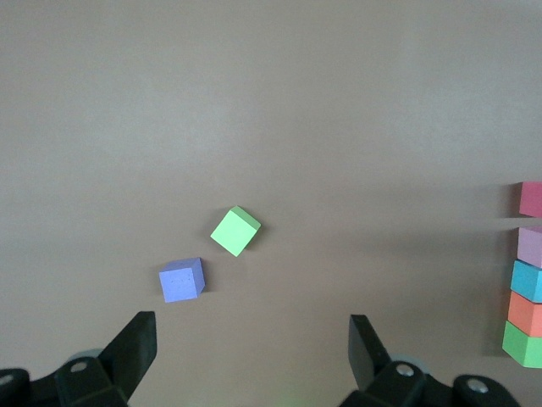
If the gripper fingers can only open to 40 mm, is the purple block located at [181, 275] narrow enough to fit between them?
no
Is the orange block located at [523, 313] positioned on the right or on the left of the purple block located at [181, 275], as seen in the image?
right
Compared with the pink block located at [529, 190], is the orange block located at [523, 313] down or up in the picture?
down
